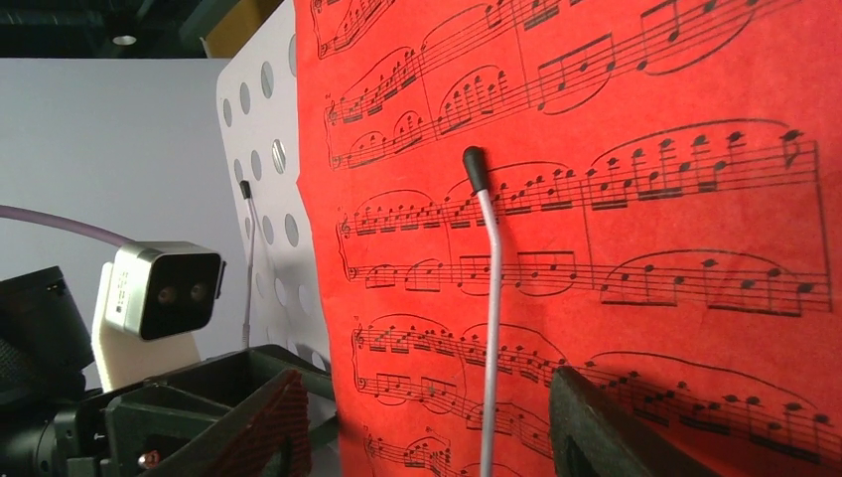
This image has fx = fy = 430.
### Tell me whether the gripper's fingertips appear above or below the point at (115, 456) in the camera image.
Above.

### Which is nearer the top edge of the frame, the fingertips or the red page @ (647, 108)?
The red page @ (647, 108).

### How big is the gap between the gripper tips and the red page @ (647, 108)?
7cm.

